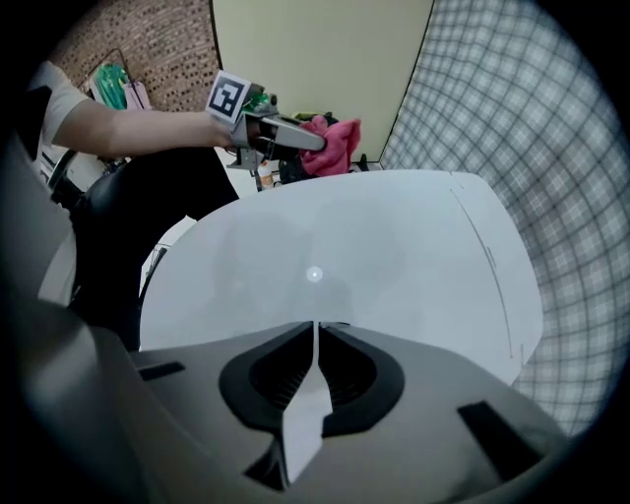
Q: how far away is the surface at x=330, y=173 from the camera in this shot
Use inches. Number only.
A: 8.8
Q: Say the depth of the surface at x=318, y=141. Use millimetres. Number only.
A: 188
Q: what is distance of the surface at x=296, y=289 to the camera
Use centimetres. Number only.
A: 15.2
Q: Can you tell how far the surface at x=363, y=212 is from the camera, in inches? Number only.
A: 7.0
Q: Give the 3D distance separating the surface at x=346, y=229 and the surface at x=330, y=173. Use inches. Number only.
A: 4.5
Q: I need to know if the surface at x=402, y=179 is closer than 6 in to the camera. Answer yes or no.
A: no
